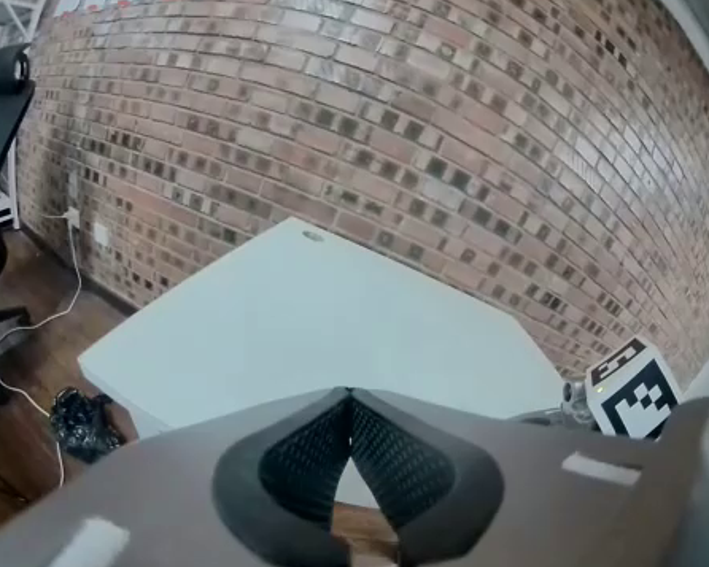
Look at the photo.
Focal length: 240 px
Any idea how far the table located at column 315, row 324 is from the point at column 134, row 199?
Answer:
89.6 centimetres
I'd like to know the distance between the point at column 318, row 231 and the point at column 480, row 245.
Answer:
47.9 centimetres
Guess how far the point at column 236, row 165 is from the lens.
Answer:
60.1 centimetres
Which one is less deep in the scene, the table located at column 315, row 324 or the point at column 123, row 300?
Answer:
The table located at column 315, row 324
